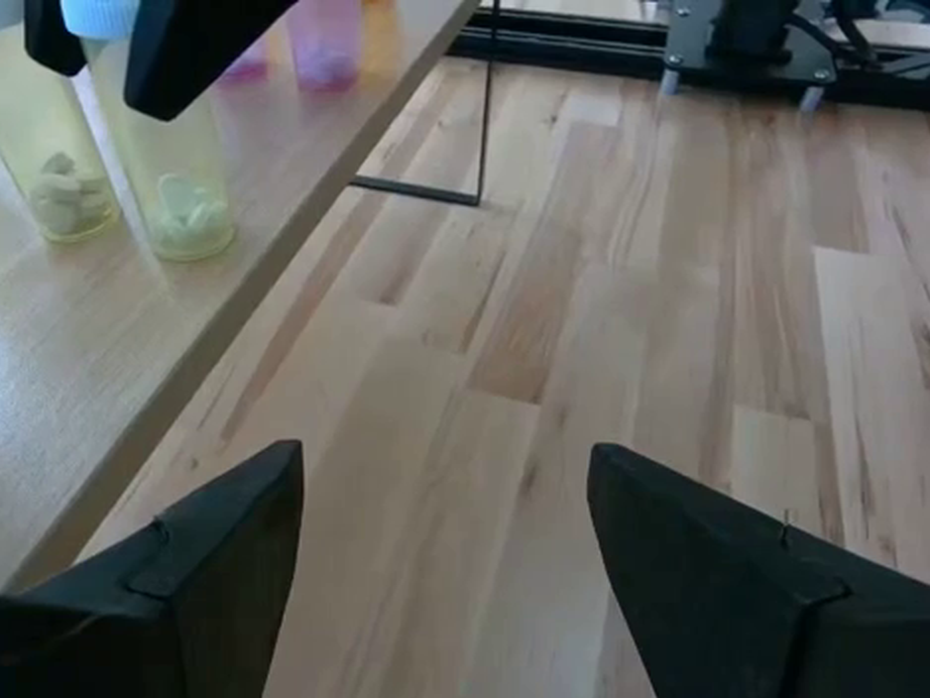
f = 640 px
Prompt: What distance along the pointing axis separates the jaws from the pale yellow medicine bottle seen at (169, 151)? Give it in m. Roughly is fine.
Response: The pale yellow medicine bottle seen at (169, 151): 0.07m.

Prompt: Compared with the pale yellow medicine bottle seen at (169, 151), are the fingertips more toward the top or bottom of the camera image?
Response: The fingertips are nearer the bottom of the camera image than the pale yellow medicine bottle seen at (169, 151).

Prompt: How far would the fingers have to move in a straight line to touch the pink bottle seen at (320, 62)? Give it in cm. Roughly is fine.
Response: 18cm from the fingertips.

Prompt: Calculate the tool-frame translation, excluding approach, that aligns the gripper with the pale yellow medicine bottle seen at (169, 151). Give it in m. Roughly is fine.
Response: Go 0.07m left and 0.05m up.

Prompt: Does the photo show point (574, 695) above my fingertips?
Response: No.

